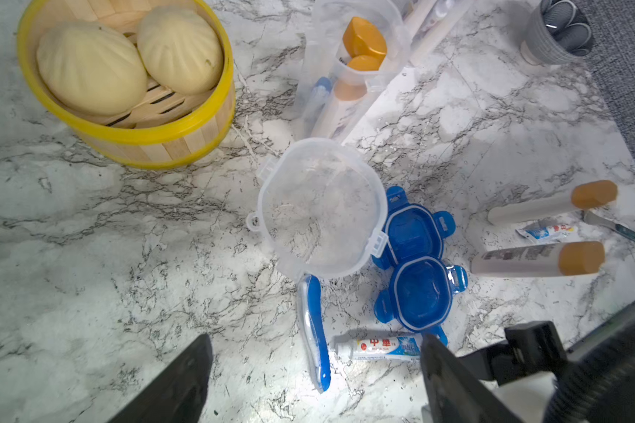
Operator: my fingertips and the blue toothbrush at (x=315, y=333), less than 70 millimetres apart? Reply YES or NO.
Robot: NO
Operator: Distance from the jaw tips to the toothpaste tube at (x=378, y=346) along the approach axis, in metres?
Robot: About 0.113 metres
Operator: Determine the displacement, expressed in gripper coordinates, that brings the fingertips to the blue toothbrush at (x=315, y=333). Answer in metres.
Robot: Right: 0.004 metres, down: 0.122 metres, forward: 0.098 metres
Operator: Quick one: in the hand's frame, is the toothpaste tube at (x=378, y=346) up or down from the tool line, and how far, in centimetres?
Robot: Down: 16.2 centimetres
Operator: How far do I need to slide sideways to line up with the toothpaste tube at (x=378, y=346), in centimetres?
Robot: Right: 7.3 centimetres
